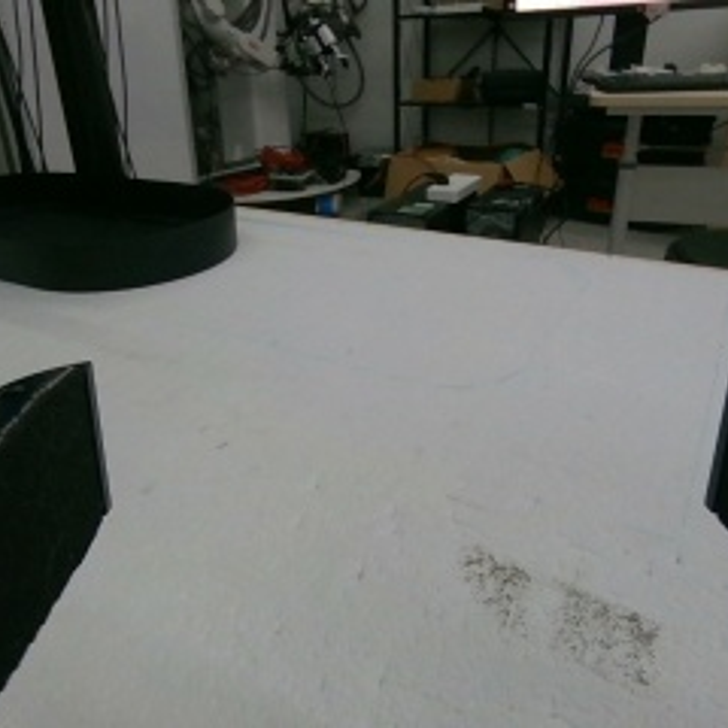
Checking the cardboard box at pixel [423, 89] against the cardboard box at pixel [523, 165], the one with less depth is the cardboard box at pixel [523, 165].
